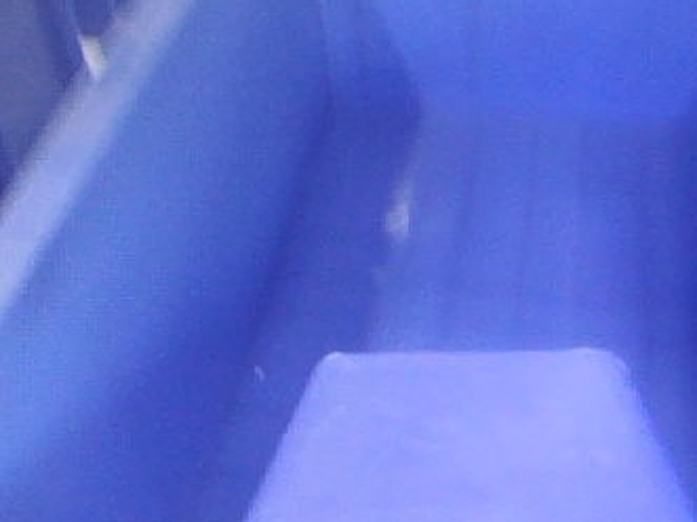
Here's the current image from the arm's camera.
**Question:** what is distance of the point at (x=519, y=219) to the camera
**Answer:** Approximately 21.5 inches.

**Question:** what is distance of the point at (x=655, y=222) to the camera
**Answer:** Approximately 21.2 inches.

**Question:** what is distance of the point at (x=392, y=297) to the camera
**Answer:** Approximately 20.1 inches.

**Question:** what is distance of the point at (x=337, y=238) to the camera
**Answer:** Approximately 21.5 inches.

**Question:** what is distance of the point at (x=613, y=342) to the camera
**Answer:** Approximately 18.9 inches.

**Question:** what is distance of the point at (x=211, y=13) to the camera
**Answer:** Approximately 17.0 inches.

